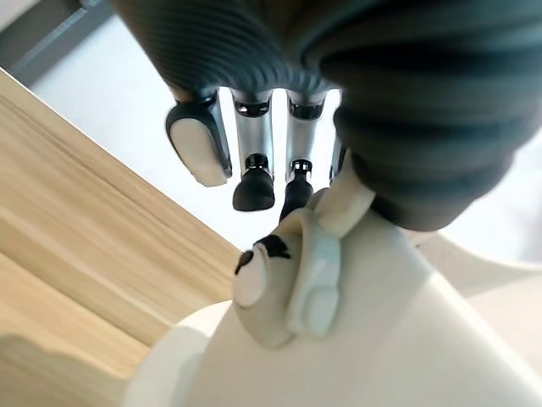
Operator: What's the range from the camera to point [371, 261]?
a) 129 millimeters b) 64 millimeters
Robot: b) 64 millimeters
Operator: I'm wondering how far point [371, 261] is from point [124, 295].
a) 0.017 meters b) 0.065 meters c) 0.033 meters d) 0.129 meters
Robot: d) 0.129 meters
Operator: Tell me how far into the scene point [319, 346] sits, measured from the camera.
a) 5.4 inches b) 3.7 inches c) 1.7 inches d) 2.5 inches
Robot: d) 2.5 inches
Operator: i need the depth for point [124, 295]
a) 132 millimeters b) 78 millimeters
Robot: a) 132 millimeters
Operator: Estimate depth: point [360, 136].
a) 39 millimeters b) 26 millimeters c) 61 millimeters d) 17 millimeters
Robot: c) 61 millimeters
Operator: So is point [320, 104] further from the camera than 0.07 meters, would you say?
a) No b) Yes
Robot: b) Yes
